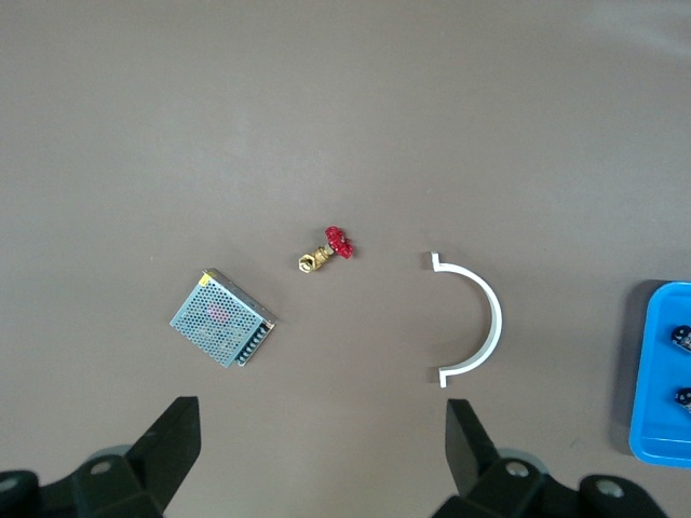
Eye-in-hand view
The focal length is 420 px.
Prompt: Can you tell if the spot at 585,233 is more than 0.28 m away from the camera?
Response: Yep.

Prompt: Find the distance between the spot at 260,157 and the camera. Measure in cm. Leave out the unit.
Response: 61.8

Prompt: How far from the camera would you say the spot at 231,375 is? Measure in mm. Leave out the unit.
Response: 664

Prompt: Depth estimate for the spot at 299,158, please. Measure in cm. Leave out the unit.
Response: 61.3

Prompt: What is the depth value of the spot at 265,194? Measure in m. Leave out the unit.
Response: 0.624

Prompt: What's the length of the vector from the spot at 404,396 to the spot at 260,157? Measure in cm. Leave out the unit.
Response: 42.2

